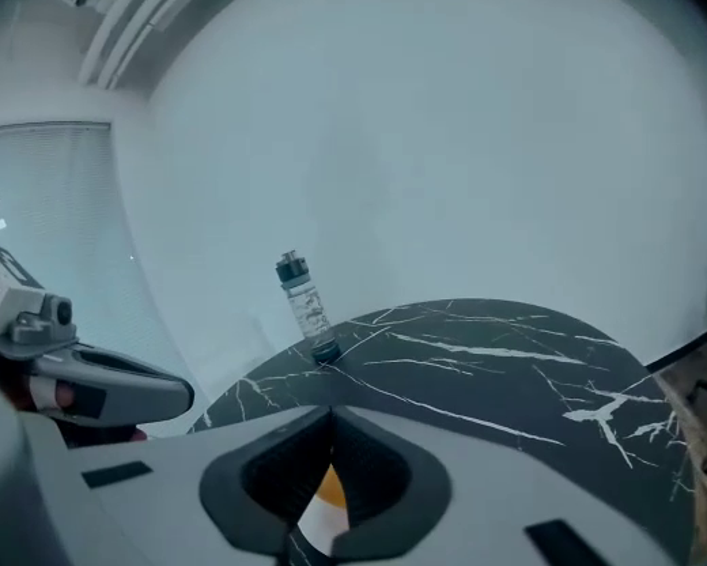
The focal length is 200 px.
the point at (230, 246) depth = 90 centimetres
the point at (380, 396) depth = 29 centimetres
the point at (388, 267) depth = 73 centimetres
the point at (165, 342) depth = 82 centimetres
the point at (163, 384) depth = 9 centimetres
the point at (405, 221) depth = 67 centimetres
